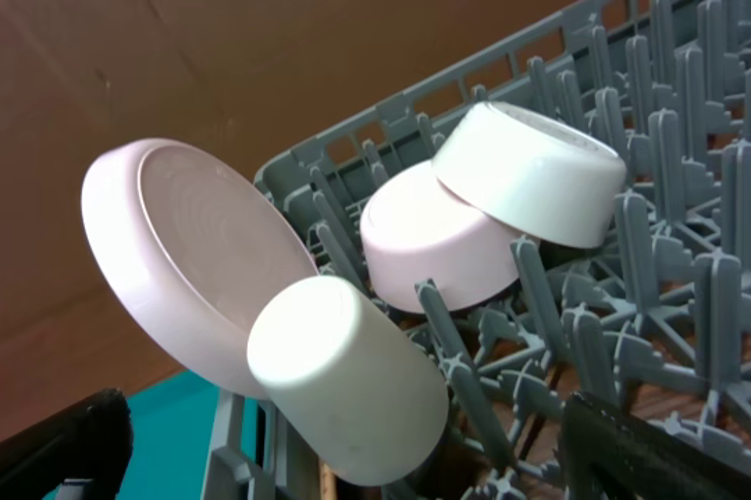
Prompt: What lateral offset do the fingertips have to make up to be aligned with the grey dish rack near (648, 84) (millimeters)?
Response: right: 231 millimetres

Prompt: How deep is the grey dish rack relative to the fingertips, in the gripper's pointing direction (millimeters)?
Response: 293 millimetres

Prompt: gripper axis vs the white cup near (355, 386): inside 40 millimetres?
Response: nope

